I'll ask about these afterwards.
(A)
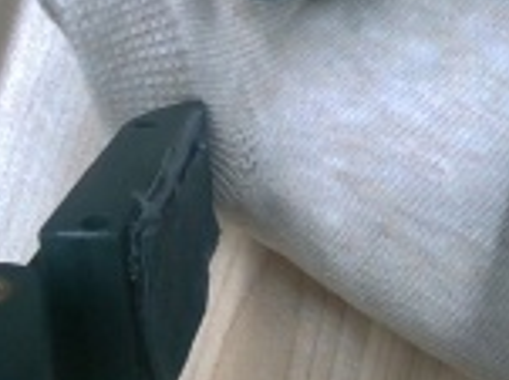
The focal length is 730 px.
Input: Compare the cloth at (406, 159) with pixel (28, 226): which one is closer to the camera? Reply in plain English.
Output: The cloth at (406, 159) is closer.
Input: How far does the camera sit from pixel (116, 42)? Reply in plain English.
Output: About 103 mm.
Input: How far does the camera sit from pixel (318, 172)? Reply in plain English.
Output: Approximately 99 mm.
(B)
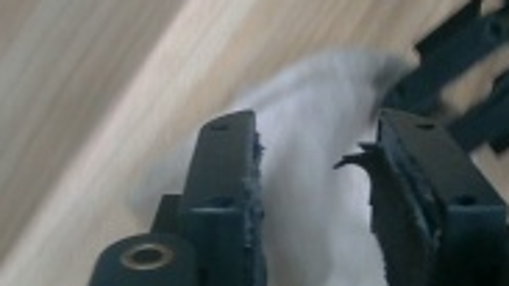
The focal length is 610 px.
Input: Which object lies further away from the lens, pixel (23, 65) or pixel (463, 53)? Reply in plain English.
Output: That would be pixel (23, 65).
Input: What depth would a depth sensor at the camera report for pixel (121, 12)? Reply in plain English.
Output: That's 178 mm.
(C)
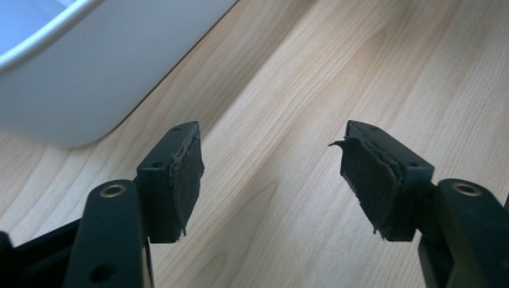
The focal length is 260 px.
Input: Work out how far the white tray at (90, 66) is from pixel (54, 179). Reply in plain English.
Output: I get 76 mm.
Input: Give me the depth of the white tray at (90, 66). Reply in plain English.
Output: Maybe 107 mm.
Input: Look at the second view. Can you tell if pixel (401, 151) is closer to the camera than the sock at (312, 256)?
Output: Yes.
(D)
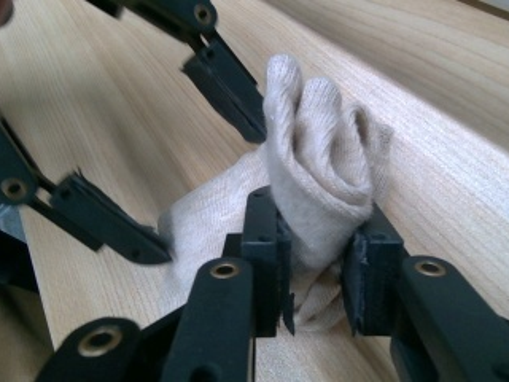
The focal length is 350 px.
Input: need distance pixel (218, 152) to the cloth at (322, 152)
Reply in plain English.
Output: Approximately 87 mm.
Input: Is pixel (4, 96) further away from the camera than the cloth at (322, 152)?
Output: Yes.
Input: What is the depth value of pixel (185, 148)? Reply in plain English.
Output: I'd estimate 165 mm.
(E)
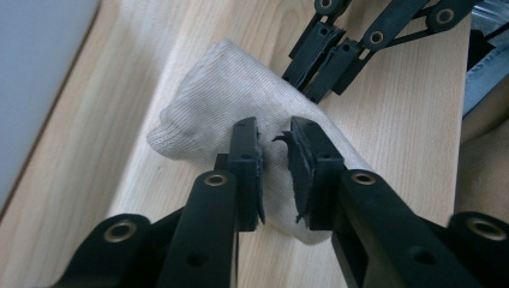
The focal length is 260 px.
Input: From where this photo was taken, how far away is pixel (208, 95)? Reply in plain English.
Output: It's 95 mm away.
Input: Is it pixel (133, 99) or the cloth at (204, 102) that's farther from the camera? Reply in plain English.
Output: That's pixel (133, 99).
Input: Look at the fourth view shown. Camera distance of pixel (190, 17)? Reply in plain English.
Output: Its depth is about 108 mm.
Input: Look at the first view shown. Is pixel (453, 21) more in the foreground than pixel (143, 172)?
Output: No.
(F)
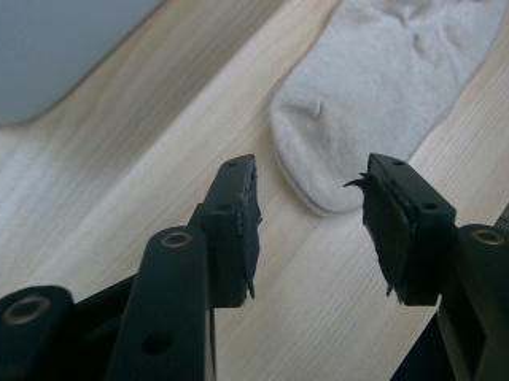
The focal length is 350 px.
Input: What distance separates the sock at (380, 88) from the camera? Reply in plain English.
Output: It's roughly 191 mm from the lens.
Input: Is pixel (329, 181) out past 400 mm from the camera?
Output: No.
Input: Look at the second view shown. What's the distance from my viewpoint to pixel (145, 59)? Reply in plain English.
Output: It's roughly 176 mm from the lens.
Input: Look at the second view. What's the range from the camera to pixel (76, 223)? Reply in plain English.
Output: 160 mm.
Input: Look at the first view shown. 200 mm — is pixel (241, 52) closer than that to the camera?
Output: Yes.
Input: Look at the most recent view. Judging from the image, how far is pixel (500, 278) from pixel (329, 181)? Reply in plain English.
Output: Roughly 128 mm in a straight line.
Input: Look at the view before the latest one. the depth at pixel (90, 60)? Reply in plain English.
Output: 140 mm, roughly.
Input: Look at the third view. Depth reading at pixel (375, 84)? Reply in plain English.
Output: Somewhere near 179 mm.
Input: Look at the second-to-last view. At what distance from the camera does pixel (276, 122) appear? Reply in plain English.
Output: Depth: 100 mm.
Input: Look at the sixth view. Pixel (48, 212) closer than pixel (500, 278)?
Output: No.
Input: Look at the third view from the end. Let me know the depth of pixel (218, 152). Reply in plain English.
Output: It's 156 mm away.
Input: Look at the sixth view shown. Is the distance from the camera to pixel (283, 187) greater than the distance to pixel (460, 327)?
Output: Yes.
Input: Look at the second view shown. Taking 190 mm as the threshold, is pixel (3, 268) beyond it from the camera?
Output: No.
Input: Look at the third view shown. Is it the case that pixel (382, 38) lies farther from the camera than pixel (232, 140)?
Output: Yes.
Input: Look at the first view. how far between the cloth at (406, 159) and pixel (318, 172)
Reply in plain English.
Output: My estimate is 12 mm.
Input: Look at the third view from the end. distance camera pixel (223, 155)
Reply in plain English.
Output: The depth is 154 mm.
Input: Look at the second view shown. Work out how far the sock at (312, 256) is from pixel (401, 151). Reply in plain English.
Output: Just about 60 mm.
